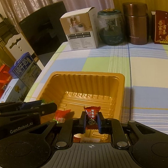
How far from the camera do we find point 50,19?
0.568 m

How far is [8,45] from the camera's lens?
93.0cm

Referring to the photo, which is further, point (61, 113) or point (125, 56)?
point (125, 56)

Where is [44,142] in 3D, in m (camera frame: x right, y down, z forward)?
(-0.026, 0.036, 0.054)

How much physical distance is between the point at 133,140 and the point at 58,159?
55 mm

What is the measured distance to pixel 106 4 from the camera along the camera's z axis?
971 millimetres

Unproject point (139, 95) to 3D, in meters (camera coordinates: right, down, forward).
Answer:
(0.150, 0.030, 0.249)

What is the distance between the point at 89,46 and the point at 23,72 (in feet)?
1.893

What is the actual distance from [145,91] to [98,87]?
13.4 cm

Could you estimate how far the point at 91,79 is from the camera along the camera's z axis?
0.266 m

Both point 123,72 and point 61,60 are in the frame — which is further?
point 61,60

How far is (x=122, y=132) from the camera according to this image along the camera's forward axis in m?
0.066

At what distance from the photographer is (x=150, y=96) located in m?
0.234

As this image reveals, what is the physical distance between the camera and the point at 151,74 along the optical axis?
277 mm

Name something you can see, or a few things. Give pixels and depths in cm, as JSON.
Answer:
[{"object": "tray", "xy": [86, 74], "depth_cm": 26.4}, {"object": "red-wrapped candy", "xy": [91, 115], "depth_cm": 13.3}, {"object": "black chair", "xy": [43, 28], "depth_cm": 63.2}, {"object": "red candy", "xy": [61, 115], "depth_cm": 24.7}]

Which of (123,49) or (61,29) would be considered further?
(61,29)

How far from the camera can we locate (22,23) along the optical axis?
2.028 ft

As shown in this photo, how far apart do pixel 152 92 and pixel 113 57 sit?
203 millimetres
